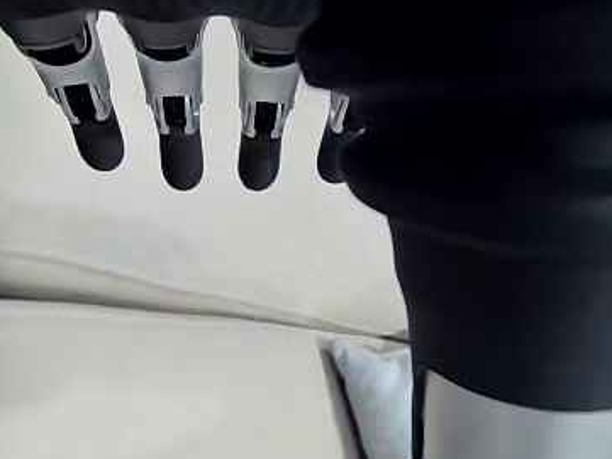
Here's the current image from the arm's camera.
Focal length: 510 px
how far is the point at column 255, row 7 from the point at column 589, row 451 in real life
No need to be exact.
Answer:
7 centimeters
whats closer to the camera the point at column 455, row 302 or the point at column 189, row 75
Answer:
the point at column 455, row 302
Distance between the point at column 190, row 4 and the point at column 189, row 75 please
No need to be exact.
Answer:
8 centimeters
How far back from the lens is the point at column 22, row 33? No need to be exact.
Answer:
11 centimeters
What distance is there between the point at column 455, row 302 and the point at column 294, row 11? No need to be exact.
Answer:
5 centimeters
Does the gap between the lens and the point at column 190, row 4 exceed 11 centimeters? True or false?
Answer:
false
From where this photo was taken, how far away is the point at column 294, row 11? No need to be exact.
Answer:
8 centimeters
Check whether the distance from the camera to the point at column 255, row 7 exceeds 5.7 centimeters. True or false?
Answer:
true
